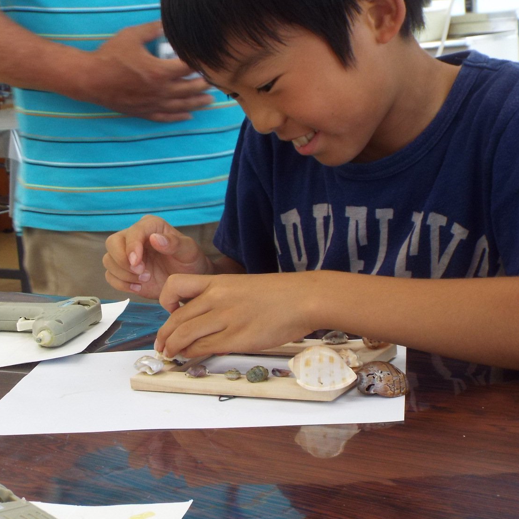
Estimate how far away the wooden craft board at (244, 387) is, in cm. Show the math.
Edge pixels: (132, 377), (389, 360)
True size ≈ 20.6 cm
Size in the image = √((389 - 132)² + (377 - 360)²) = 258 px
Focal length ≈ 900 px
Distance = focal length × true size / size in the image = 900 × 20.6 / 258 = 71.9 cm
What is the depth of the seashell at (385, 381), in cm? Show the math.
Edge pixels: (357, 379), (406, 379)
True size ≈ 3.7 cm
Size in the image = 406 - 357 = 49 px
Distance = focal length × true size / size in the image = 900 × 3.7 / 49 = 68.0 cm
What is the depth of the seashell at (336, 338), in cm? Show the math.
Edge pixels: (321, 337), (348, 337)
True size ≈ 2.4 cm
Size in the image = 348 - 321 = 27 px
Distance = focal length × true size / size in the image = 900 × 2.4 / 27 = 80.0 cm
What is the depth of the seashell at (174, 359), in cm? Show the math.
Edge pixels: (154, 356), (190, 360)
True size ≈ 3.1 cm
Size in the image = √((190 - 154)² + (360 - 356)²) = 36 px
Distance = focal length × true size / size in the image = 900 × 3.1 / 36 = 77.5 cm
